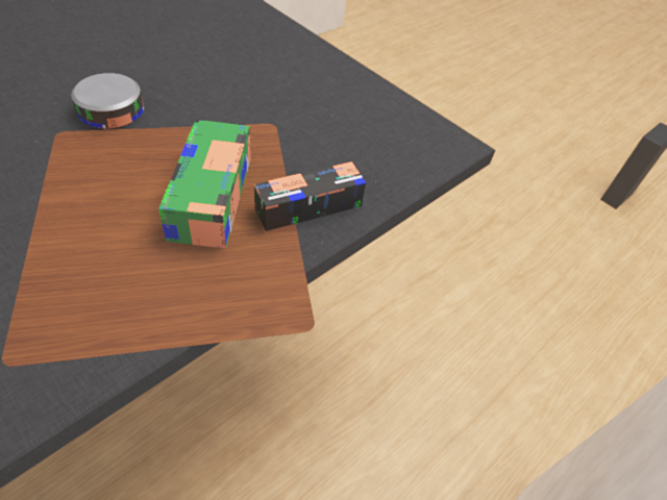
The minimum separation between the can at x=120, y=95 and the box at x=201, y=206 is 4.2 in.
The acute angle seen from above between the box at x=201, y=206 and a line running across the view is 86 deg.
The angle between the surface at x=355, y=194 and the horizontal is 90 deg.
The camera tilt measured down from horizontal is 49 deg.
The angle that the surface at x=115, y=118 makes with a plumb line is 0 deg.
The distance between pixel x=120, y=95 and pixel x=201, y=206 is 10.0 in.
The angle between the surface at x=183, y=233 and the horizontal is 90 deg.
